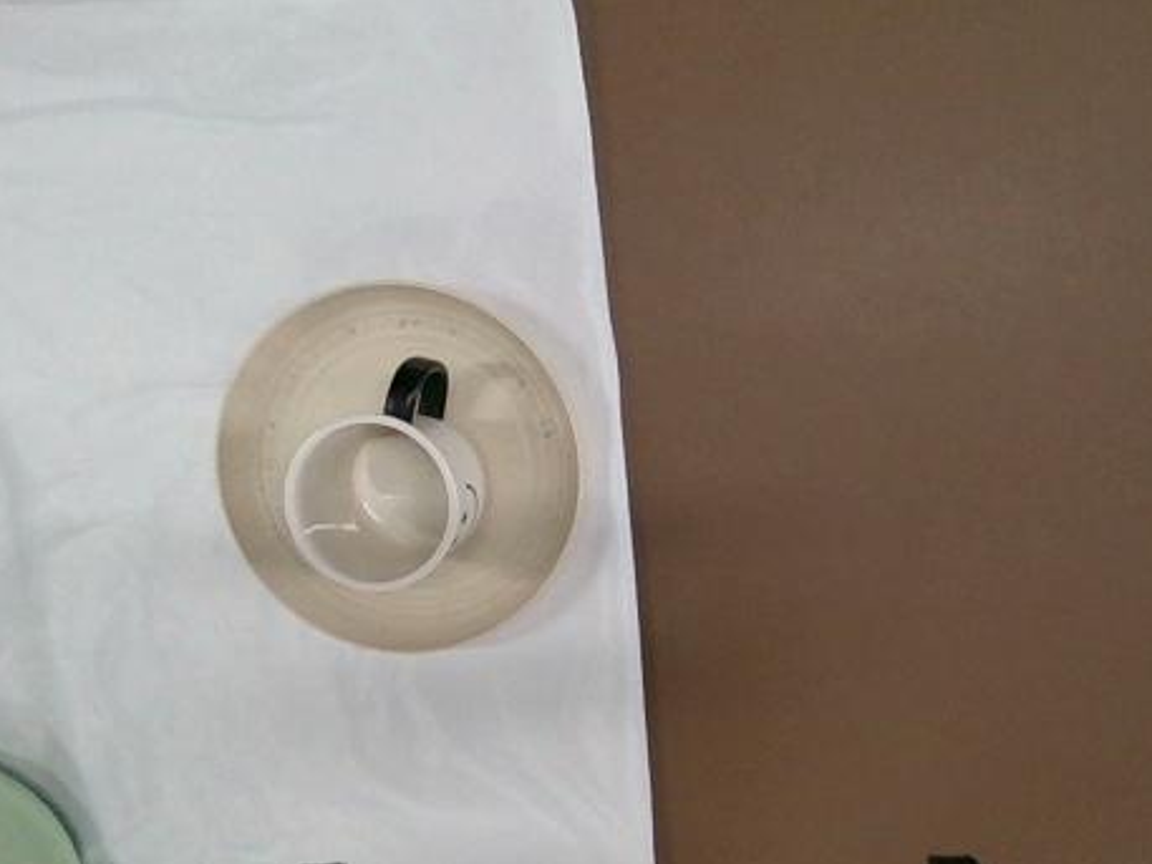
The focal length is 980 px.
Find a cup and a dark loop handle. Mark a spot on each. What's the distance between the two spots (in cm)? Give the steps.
Cup: pixel (381, 487), depth: about 61.2 cm
Dark loop handle: pixel (422, 381), depth: about 54.4 cm
Difference in the image plane: about 7.2 cm
Depth difference = 61.2 - 54.4 = 6.8 cm
Total distance = sqrt(difference in the image plane^2 + depth difference^2) = sqrt(7.2^2 + 6.8^2) = 9.9 cm
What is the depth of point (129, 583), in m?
0.635
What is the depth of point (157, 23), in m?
0.583
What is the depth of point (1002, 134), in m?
0.572
